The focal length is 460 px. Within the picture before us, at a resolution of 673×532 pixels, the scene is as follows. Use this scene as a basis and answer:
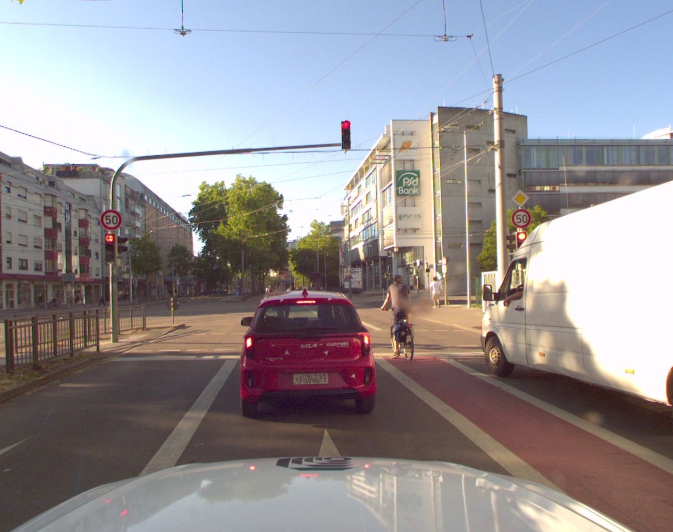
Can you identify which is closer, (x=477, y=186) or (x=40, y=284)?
(x=40, y=284)

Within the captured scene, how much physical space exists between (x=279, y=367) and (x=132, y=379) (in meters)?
3.86

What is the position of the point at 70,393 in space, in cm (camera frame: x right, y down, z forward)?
(-401, 189, 656)

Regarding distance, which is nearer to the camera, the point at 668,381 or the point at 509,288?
the point at 668,381

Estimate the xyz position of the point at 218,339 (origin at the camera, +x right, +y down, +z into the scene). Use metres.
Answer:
(-3.56, 2.17, 13.48)

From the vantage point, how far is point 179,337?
1398 centimetres

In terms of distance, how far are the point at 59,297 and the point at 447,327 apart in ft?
197

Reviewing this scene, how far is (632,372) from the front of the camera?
488cm

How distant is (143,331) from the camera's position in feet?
52.9

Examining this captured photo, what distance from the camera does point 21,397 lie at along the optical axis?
6.28 meters

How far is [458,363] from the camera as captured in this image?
916cm

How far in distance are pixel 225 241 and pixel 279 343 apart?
58.7 meters

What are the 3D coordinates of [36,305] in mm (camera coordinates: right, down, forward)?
(-33217, 4325, 48312)

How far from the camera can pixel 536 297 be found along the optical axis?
6.70 m

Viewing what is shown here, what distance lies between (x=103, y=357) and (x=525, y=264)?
8585 millimetres

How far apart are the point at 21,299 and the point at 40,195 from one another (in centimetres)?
1349

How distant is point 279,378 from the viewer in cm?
508

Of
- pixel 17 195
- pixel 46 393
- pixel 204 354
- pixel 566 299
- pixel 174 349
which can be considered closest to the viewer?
pixel 566 299

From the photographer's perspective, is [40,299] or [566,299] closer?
[566,299]

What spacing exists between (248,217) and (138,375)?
56.4 meters

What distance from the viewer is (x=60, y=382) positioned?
725 cm

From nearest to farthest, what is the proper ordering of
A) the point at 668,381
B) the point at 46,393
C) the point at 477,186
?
the point at 668,381
the point at 46,393
the point at 477,186

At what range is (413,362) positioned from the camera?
30.3 ft
